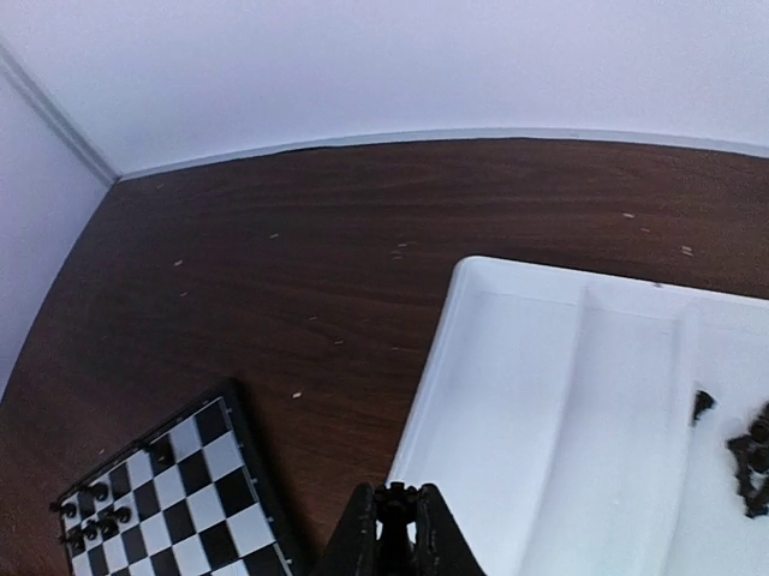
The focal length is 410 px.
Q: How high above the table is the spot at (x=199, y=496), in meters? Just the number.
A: 0.016
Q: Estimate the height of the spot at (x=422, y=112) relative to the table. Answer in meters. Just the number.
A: 0.016
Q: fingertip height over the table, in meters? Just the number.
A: 0.169
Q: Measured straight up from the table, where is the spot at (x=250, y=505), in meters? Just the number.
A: 0.016
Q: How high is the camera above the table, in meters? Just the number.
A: 0.272
